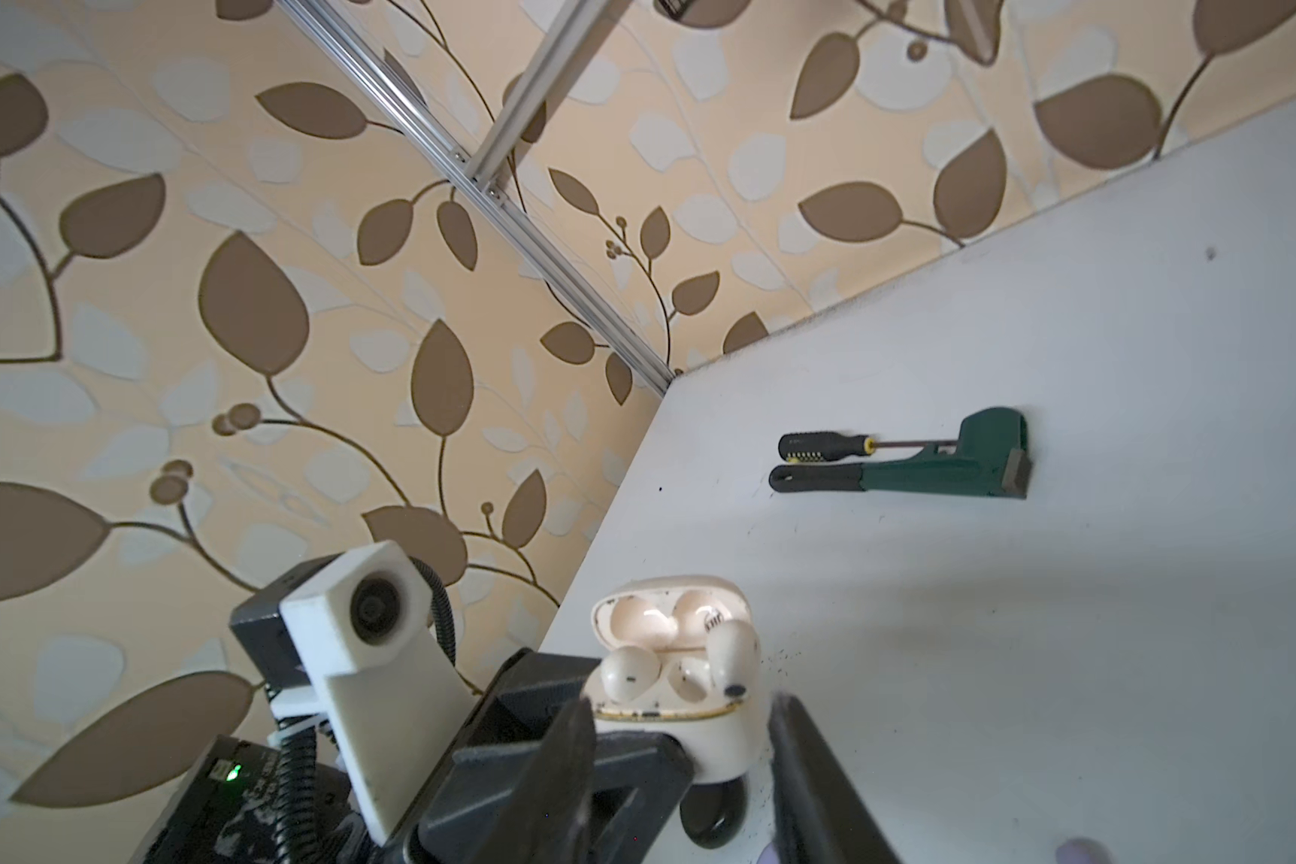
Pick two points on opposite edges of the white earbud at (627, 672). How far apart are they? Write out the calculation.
Actual size ≈ 1.7 cm
Opposite edges: (603, 689), (654, 653)
Size in pixels = √((654 - 603)² + (689 - 653)²) = 62 px
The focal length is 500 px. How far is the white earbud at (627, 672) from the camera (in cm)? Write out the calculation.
Depth = focal length × actual size / size in pixels = 500 × 1.7 / 62 = 13.7 cm
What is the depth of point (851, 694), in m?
0.326
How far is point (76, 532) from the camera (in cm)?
45.6
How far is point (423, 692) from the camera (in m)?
0.184
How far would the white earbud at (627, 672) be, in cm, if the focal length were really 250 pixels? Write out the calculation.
Depth = focal length × actual size / size in pixels = 250 × 1.7 / 62 = 6.9 cm
